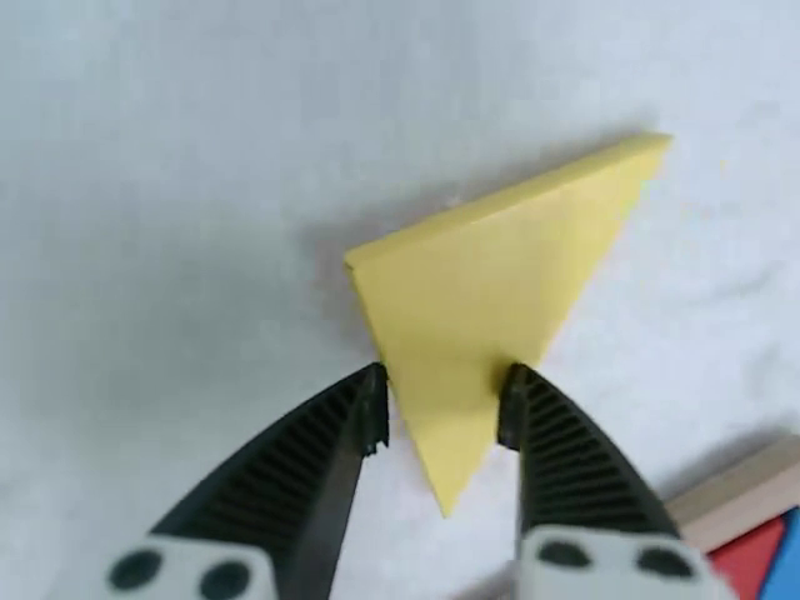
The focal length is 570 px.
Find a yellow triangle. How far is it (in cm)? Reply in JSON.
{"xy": [468, 293], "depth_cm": 12.2}
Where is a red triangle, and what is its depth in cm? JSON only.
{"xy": [743, 561], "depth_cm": 14.5}
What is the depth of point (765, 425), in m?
0.136
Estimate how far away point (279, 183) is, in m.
0.124
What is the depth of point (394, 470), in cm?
14.2
